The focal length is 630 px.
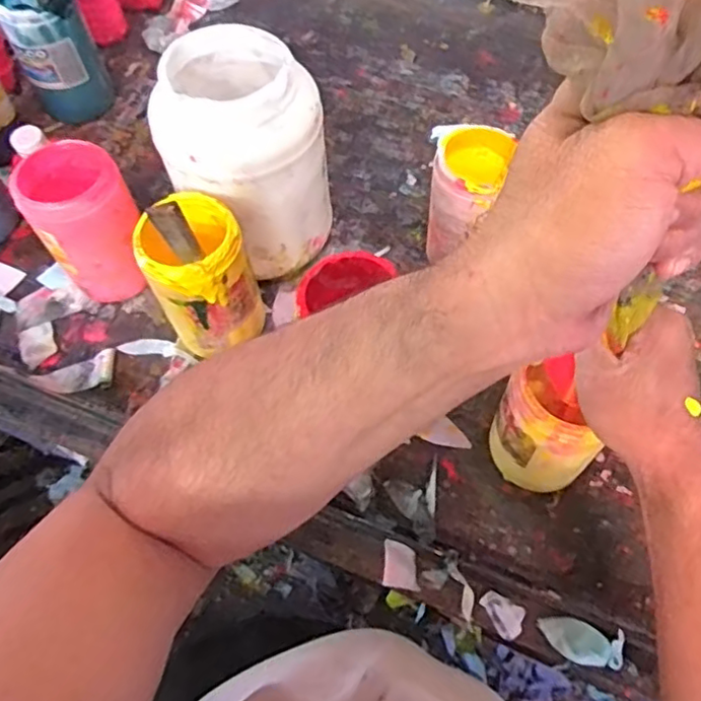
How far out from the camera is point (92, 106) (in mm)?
833

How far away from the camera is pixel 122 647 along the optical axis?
27.5cm

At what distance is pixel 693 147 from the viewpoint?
197mm

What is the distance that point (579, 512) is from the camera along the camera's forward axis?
23.56 inches

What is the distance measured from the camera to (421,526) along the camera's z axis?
0.614 metres

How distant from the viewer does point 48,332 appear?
0.708 m

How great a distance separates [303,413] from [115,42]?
86.6 cm

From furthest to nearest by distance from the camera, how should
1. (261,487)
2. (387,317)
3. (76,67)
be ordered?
(76,67), (261,487), (387,317)

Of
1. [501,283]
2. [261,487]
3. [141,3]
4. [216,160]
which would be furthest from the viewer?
[141,3]

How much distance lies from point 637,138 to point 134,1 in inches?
37.70

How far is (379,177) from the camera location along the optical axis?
797 millimetres

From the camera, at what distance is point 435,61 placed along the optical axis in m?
0.902

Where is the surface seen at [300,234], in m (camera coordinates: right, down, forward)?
(-0.052, -0.126, 0.674)

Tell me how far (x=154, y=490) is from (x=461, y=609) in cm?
36.1

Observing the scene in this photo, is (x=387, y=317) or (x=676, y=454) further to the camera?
(x=676, y=454)

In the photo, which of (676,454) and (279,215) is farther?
(279,215)

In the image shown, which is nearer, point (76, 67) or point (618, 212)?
point (618, 212)

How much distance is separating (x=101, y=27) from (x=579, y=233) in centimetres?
91.9

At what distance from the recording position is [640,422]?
375mm

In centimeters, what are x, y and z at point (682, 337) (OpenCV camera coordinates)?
(20.3, -0.8, 37.2)

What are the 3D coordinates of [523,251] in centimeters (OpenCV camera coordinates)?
(6.1, -3.5, 21.3)

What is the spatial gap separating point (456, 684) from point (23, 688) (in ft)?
1.076

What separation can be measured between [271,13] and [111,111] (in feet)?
0.982
